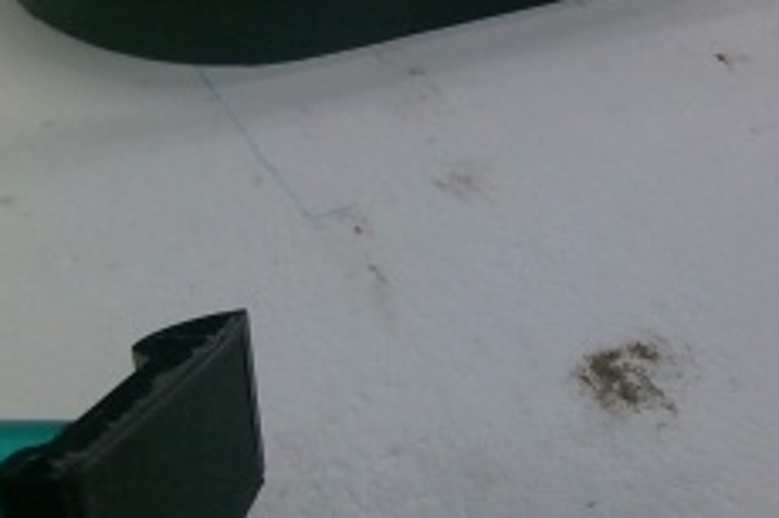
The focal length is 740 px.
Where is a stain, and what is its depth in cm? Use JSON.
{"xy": [614, 370], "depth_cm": 17.2}
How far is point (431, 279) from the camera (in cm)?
18.2
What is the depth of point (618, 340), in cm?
17.8
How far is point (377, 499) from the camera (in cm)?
14.4
